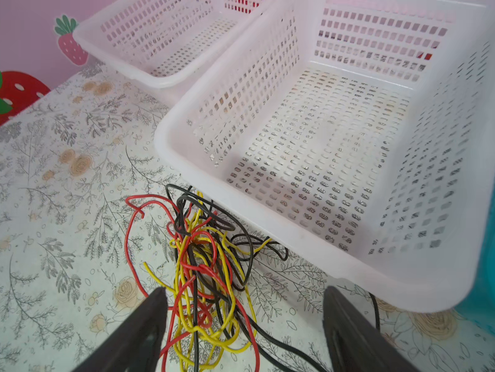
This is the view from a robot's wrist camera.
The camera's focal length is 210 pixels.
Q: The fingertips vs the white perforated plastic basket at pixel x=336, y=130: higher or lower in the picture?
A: lower
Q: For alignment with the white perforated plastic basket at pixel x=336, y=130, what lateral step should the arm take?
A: right 13.6 centimeters
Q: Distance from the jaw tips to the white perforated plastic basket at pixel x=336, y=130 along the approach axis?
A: 23.8 centimeters
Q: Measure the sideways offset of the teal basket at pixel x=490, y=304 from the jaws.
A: right 16.9 centimeters
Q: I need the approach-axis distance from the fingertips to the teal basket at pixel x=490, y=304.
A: 2.8 centimeters
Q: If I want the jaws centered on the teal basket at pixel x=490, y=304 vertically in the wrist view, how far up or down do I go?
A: down 4.6 centimeters
